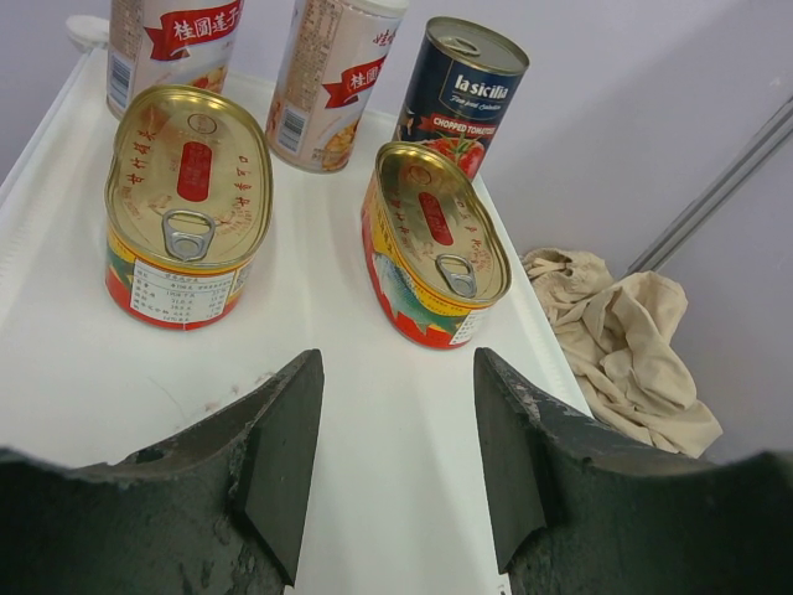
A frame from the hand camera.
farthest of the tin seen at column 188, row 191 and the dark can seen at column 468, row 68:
the dark can
